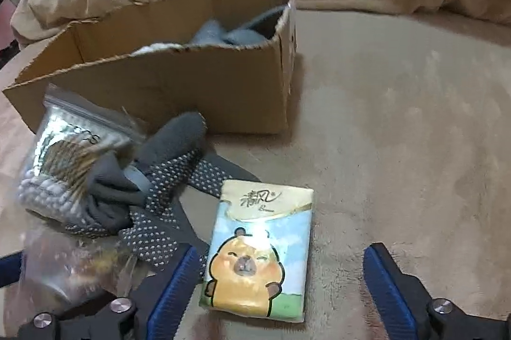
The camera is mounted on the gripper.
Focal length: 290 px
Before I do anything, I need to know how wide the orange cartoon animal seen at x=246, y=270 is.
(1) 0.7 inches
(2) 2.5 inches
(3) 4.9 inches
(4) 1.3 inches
4
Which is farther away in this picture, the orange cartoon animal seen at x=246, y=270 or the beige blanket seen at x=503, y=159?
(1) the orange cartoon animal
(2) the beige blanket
2
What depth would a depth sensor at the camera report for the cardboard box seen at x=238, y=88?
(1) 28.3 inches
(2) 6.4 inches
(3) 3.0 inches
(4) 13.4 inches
2
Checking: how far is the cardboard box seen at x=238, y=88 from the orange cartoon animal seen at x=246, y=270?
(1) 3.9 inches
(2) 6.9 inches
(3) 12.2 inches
1
